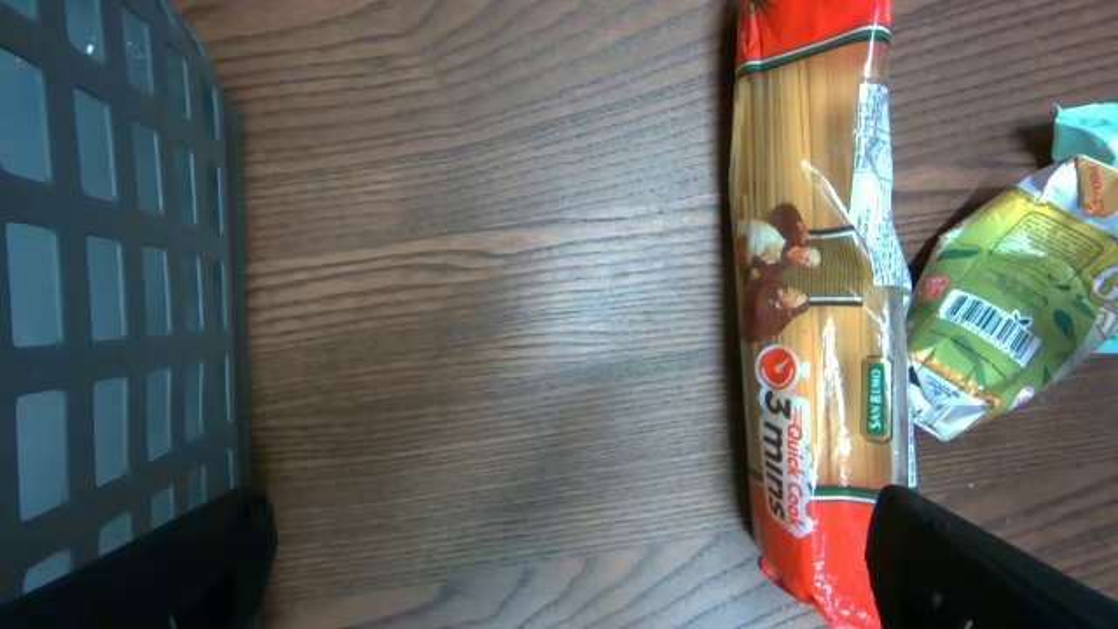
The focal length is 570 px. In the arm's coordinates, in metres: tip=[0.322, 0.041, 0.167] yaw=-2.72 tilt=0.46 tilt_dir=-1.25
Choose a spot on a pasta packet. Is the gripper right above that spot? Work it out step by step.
Pasta packet: pixel (825, 285)
Going straight down, the gripper lands at: (539, 389)
Error right in the image ≈ 0.110 m
Error up in the image ≈ 0.048 m
Image right, in the arm's axes = (cos(yaw), sin(yaw)) = (cos(-2.72), sin(-2.72)) = (-0.912, -0.409)
Image up, in the arm's axes = (-sin(yaw), cos(yaw)) = (0.409, -0.912)
Move = error right × image right + error up × image up = 0.110 × (-0.912, -0.409) + 0.048 × (0.409, -0.912) = (-0.081, -0.089) m
Goal = tip + move = (0.322, 0.041) + (-0.081, -0.089) = (0.241, -0.048) m
Distance to move = √((-0.081)² + (-0.089)²) = 0.120 m
Lined up (within 0.02 m)? 0.120 ≥ 0.02, so no
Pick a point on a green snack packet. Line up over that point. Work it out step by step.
Green snack packet: pixel (1015, 303)
Going straight down, the gripper lands at: (539, 389)
Error right in the image ≈ 0.199 m
Error up in the image ≈ 0.042 m
Image right, in the arm's axes = (cos(yaw), sin(yaw)) = (cos(-2.72), sin(-2.72)) = (-0.912, -0.409)
Image up, in the arm's axes = (-sin(yaw), cos(yaw)) = (0.409, -0.912)
Move = error right × image right + error up × image up = 0.199 × (-0.912, -0.409) + 0.042 × (0.409, -0.912) = (-0.164, -0.120) m
Goal = tip + move = (0.322, 0.041) + (-0.164, -0.120) = (0.158, -0.079) m
Distance to move = √((-0.164)² + (-0.120)²) = 0.203 m
Lined up before the move (within 0.02 m)? 0.203 ≥ 0.02, so no
